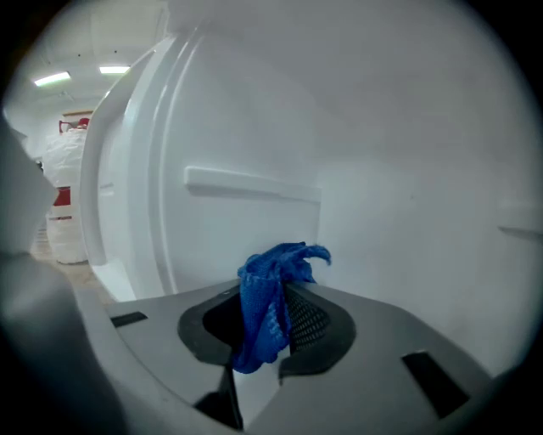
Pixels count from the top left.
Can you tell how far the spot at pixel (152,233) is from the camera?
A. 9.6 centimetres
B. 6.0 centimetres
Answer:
B
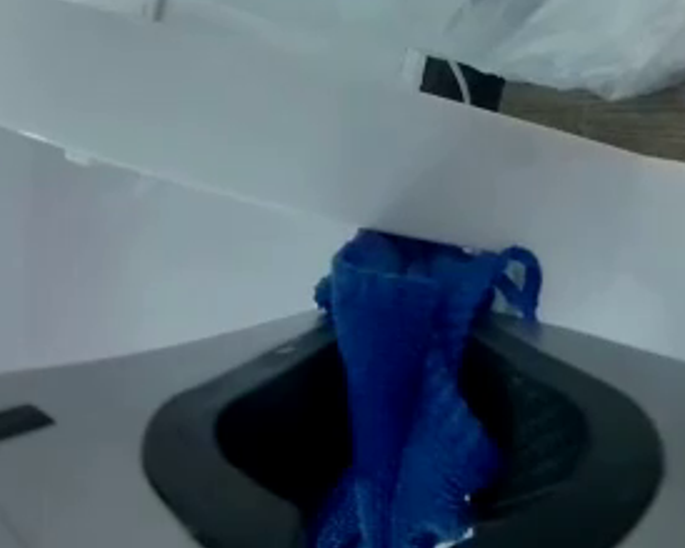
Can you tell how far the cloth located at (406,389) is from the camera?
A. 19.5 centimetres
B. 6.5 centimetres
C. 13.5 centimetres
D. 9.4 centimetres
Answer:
D
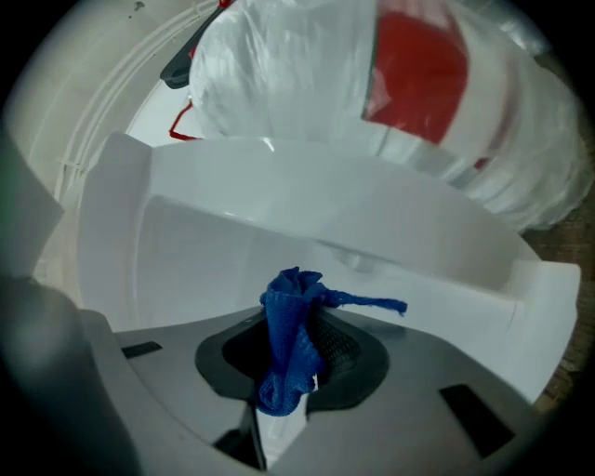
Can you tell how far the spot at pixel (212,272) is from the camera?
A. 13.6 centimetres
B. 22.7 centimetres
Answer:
B
